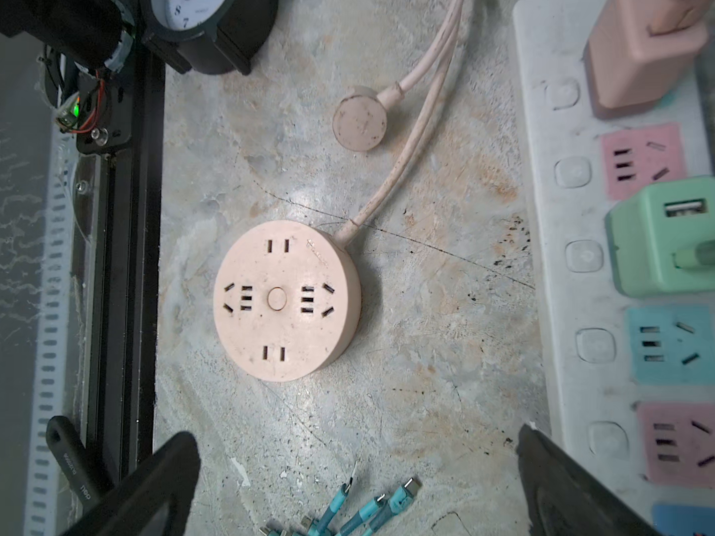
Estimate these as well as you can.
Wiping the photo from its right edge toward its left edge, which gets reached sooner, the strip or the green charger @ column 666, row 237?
the green charger

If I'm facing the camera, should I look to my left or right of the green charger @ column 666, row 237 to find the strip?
right

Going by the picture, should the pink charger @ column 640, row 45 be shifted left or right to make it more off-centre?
right

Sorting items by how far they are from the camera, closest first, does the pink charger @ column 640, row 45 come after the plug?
no

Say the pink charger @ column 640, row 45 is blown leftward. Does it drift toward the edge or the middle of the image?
the middle

